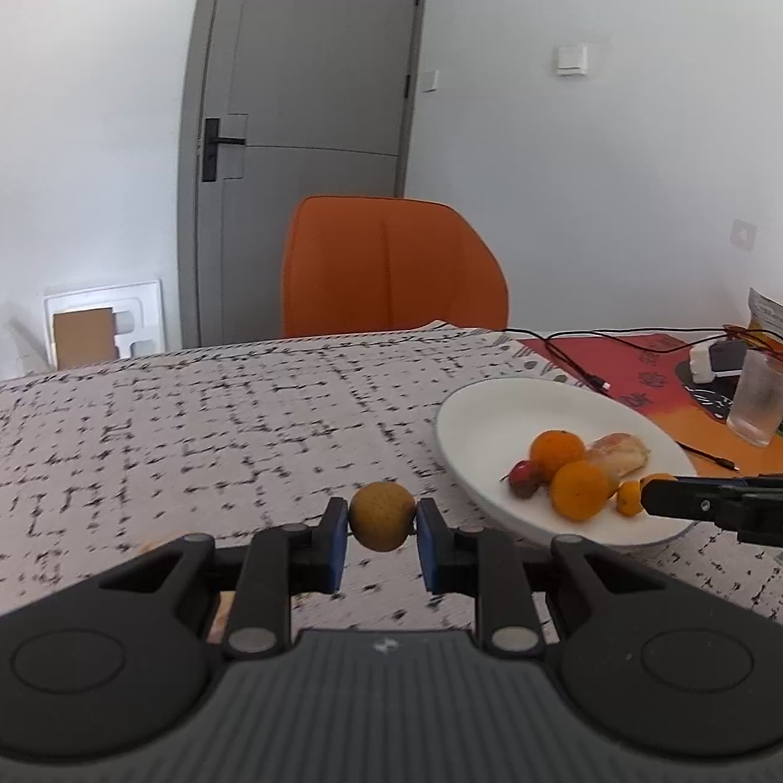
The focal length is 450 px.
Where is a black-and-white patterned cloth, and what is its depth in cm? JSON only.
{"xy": [52, 477], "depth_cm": 25.4}
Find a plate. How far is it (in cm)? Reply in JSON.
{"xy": [487, 425], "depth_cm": 34.9}
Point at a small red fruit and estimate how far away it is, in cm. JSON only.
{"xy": [524, 479], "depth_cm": 28.6}
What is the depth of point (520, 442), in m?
0.35
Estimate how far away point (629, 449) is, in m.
0.32
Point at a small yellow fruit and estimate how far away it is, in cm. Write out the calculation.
Location: (380, 509)
Edges: (377, 551), (385, 482)
Apparent size = sqrt((385 - 377)**2 + (551 - 482)**2) = 69 px
True size ~ 2.3 cm
Depth = focal length * true size / apparent size = 450 * 2.3 / 69 = 15.0 cm
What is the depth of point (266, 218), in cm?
153.1
